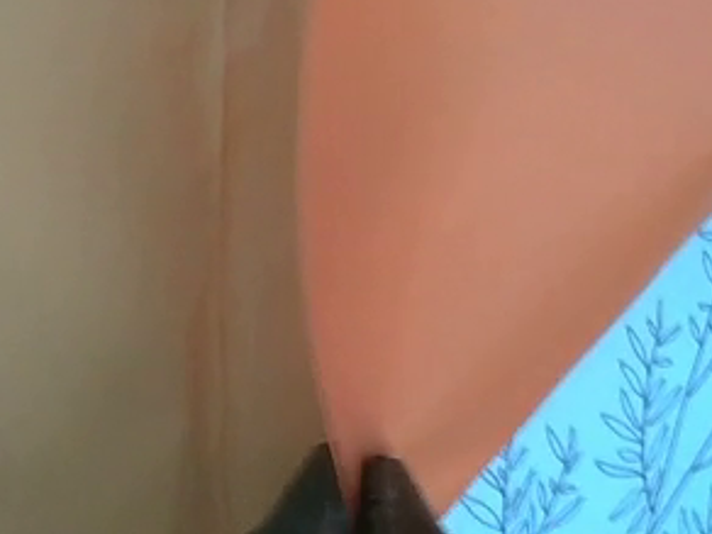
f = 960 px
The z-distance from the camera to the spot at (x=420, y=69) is 6.2 inches.
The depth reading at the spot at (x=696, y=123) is 7.2 inches.
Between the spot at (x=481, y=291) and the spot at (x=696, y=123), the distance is 2.2 inches.
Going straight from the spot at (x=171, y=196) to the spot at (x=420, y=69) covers 1.8 inches.
